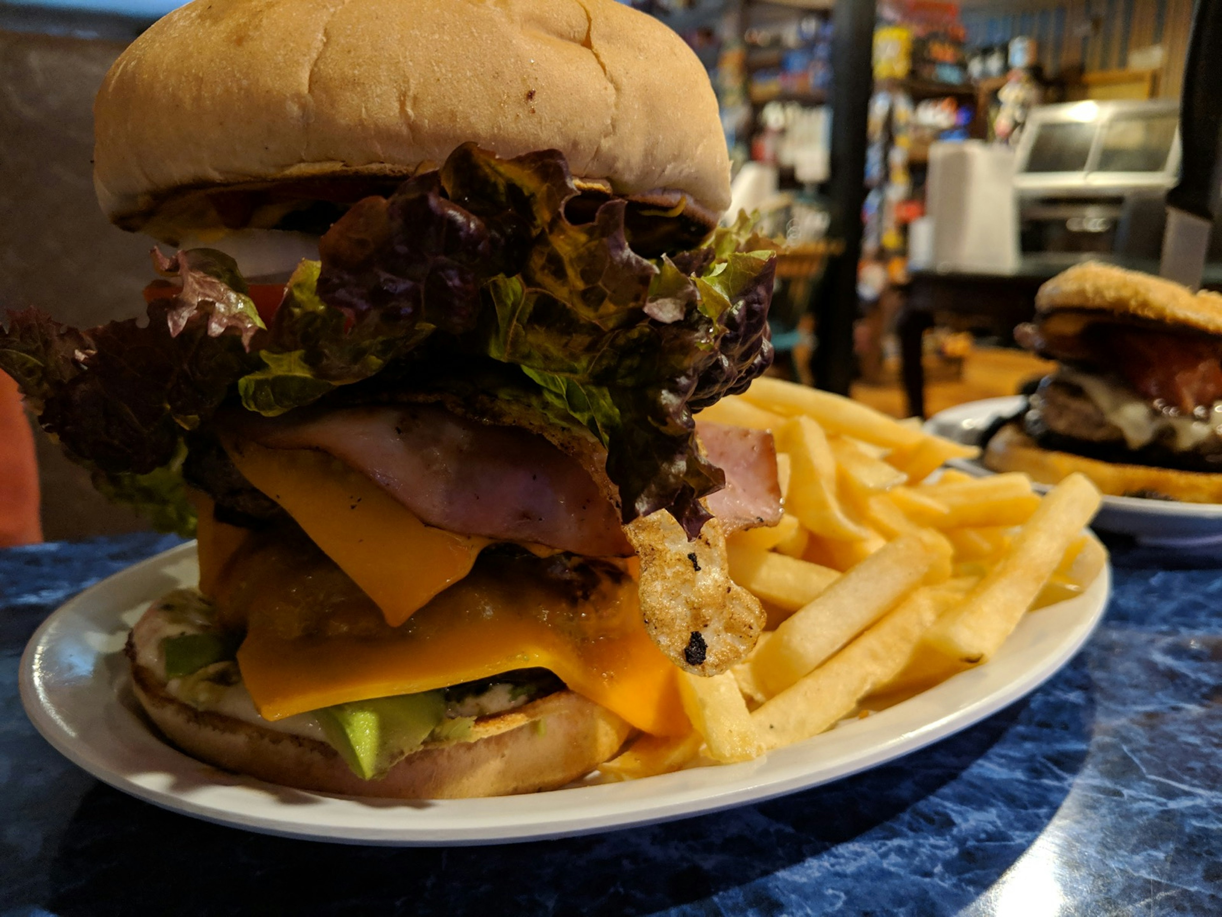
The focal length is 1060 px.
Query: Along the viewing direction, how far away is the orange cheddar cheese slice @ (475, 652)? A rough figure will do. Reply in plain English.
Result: The z-distance from the camera to the orange cheddar cheese slice @ (475, 652) is 9in.
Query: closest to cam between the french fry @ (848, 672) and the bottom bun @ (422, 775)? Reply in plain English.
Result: The nearer to the camera, of the french fry @ (848, 672) and the bottom bun @ (422, 775), is the bottom bun.
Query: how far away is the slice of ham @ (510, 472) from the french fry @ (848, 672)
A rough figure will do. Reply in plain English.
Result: The distance separating the french fry @ (848, 672) and the slice of ham @ (510, 472) is roughly 4in.
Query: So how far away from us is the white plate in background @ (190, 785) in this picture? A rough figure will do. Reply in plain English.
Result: Seen from the camera, the white plate in background @ (190, 785) lies at a depth of 9in.
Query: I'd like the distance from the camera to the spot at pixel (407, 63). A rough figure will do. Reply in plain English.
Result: Seen from the camera, the spot at pixel (407, 63) lies at a depth of 9in.
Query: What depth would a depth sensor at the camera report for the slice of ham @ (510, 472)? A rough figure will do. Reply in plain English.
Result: From the look of it, the slice of ham @ (510, 472) is 9in from the camera.
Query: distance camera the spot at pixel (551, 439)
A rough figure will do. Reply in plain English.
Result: Along the camera's viewing axis, the spot at pixel (551, 439) is 9in out.
